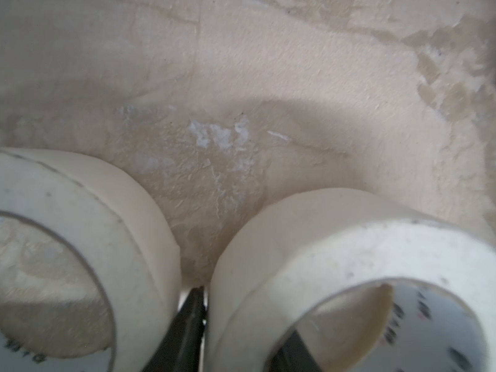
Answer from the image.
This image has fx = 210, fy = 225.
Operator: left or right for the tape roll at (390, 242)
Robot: Measured against the claw, the tape roll at (390, 242) lies right.
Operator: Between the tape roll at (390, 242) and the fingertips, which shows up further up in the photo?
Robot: In the photo, the tape roll at (390, 242) appears further up.
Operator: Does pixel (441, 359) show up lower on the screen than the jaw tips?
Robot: Yes.
